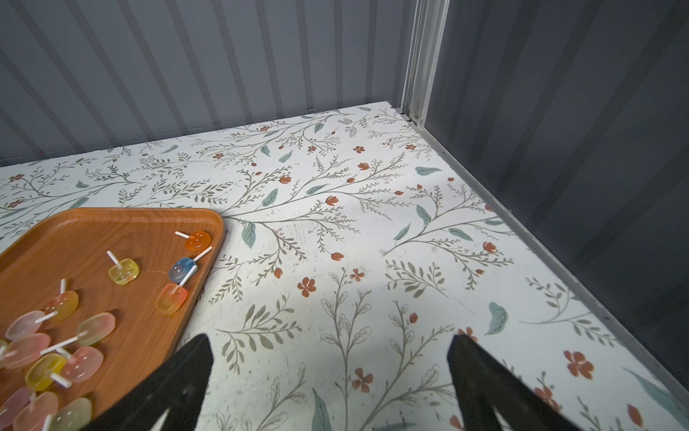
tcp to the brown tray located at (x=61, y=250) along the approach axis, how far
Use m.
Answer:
0.141 m forward.
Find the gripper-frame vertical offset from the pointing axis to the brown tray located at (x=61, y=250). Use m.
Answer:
You'd move 0.057 m down.
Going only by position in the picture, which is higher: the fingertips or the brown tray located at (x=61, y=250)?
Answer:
The brown tray located at (x=61, y=250) is higher in the picture.
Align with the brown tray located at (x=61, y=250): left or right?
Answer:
It's left for the brown tray located at (x=61, y=250).
